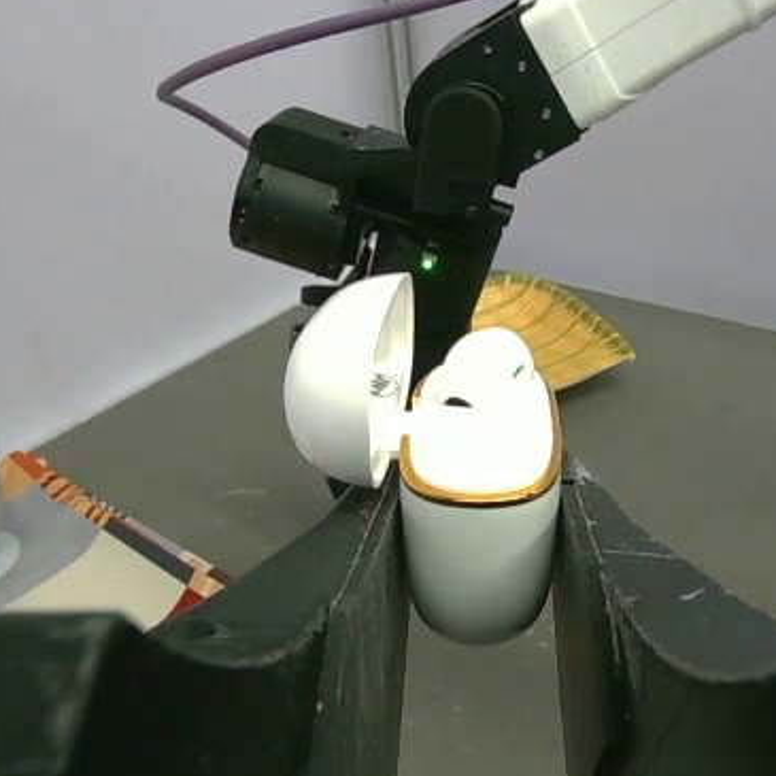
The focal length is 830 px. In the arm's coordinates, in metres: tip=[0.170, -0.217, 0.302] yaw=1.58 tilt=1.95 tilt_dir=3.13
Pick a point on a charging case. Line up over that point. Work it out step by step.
Charging case: pixel (473, 439)
Going straight down, the gripper lands at: (481, 473)
Offset right in the picture ≈ 0.002 m
Offset up in the picture ≈ -0.026 m (measured parallel to the ground, though from here the point appears above the landing spot)
Picture right, in the arm's axes = (cos(yaw), sin(yaw)) = (cos(1.58), sin(1.58)) = (-0.009, 1.000)
Picture up, in the arm's axes = (-sin(yaw), cos(yaw)) = (-1.000, -0.009)
Move = offset right * picture right + offset up * picture up = 0.002 * (-0.009, 1.000) + (-0.026) * (-1.000, -0.009) = (0.026, 0.002) m
Target = tip + move = (0.170, -0.217) + (0.026, 0.002) = (0.196, -0.215) m
Distance to move = sqrt(0.026^2 + 0.002^2) = 0.026 m
Lined up before the move (within 0.02 m)? 0.026 >= 0.02, so no
